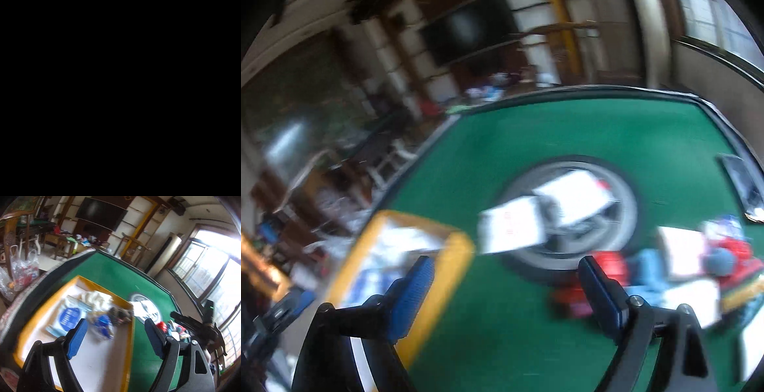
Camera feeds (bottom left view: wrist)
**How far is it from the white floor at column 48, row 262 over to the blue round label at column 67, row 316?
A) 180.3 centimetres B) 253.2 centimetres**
A)

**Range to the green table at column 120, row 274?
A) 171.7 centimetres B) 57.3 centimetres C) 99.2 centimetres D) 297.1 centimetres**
B)

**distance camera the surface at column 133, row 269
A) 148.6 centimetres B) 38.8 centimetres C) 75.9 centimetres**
C)

